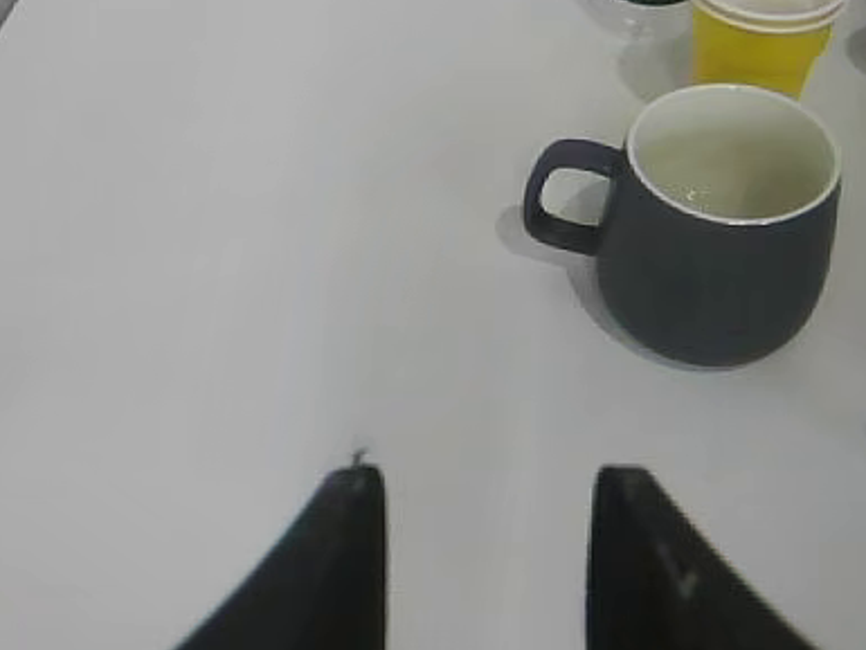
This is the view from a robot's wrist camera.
Would taping a card over the right half of the image leave the cup mostly uncovered?
Answer: no
If the camera pans right, will the cup drift toward the middle of the frame?
Answer: yes
